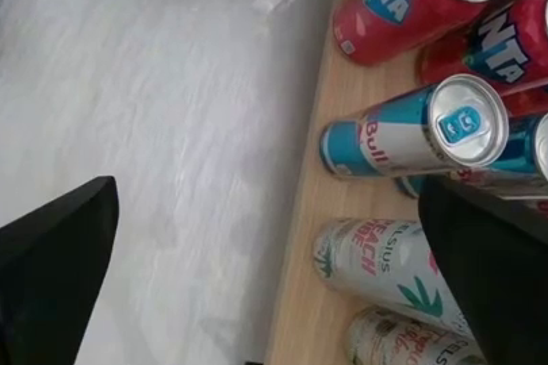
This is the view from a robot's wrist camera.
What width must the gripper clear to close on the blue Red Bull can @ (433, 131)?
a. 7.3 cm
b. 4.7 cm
b
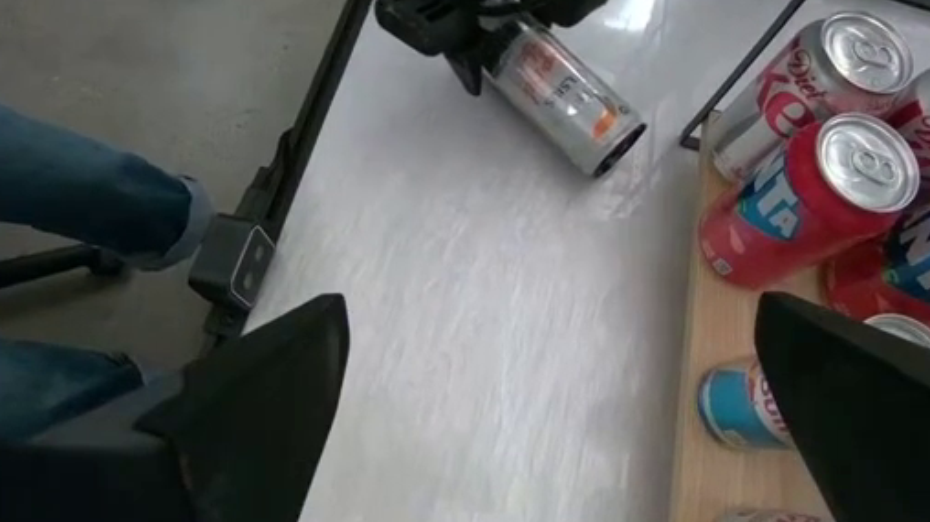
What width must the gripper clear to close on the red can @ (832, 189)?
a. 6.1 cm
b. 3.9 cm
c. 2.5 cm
a
